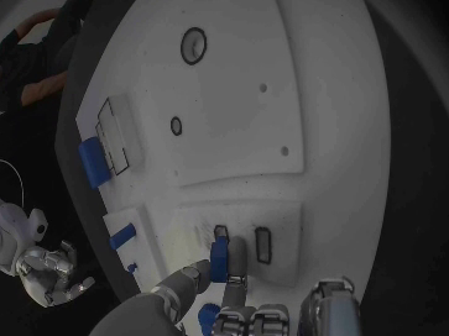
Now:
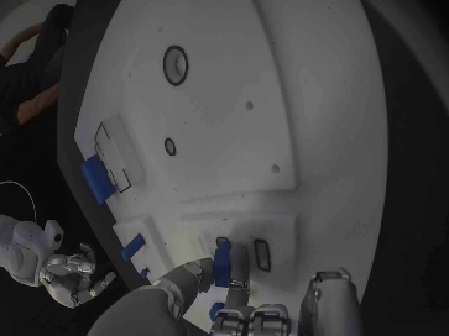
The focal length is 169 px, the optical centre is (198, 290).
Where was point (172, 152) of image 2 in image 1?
[177, 132]
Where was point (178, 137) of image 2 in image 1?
[186, 117]
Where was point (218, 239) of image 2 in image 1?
[216, 228]
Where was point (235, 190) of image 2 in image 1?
[240, 173]
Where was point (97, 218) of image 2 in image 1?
[87, 208]
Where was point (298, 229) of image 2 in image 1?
[302, 219]
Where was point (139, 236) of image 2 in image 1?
[130, 226]
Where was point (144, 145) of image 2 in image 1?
[147, 126]
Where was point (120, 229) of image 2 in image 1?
[110, 219]
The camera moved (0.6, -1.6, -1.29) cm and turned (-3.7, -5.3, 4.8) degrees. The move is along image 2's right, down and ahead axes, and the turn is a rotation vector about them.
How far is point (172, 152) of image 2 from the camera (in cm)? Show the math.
Match in image 1: (177, 132)
Lens distortion: too large to triangulate
Depth ~ 11.5 cm
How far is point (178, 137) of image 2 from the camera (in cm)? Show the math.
Match in image 1: (186, 117)
Lens distortion: too large to triangulate
Depth ~ 10.3 cm
